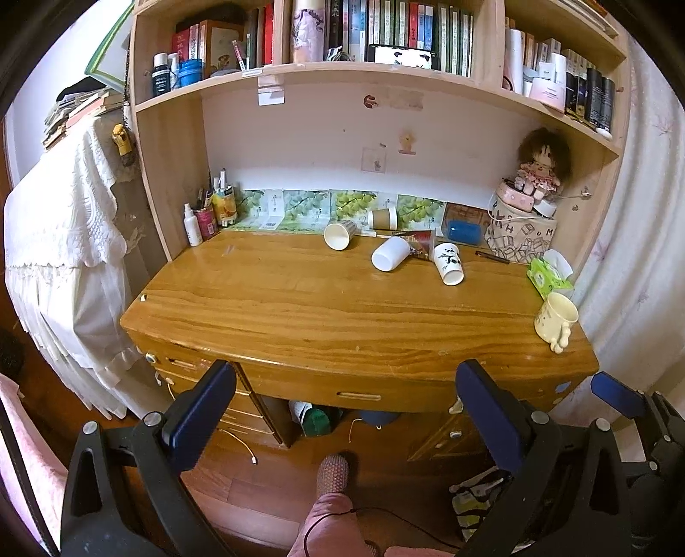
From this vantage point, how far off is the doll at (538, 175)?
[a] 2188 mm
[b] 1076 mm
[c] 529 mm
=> c
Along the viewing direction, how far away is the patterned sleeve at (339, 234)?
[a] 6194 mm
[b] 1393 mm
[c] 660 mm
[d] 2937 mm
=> c
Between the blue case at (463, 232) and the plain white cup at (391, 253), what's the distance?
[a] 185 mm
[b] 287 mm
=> b
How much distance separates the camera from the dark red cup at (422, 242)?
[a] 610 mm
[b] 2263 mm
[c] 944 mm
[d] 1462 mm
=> a
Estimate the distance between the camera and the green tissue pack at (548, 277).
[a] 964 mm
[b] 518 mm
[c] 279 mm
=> b
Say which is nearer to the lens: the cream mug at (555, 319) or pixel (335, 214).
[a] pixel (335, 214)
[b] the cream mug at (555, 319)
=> b
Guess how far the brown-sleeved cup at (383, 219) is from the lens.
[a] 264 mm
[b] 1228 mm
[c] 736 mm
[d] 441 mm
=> c
